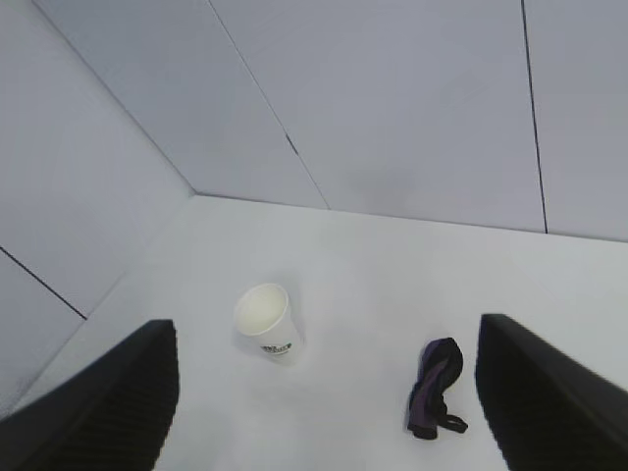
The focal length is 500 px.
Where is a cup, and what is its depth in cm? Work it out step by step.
Pixel: (262, 318)
Opposite edges: (254, 286), (278, 362)
Size in pixels = √((278 − 254)² + (362 − 286)²) = 80 px
Physical size ≈ 11.6 cm
Depth = focal length × physical size ÷ size in pixels = 500 × 11.6 ÷ 80 = 72.5 cm
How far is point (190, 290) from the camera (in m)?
0.91
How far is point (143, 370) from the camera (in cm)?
10.0
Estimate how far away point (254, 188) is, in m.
1.00
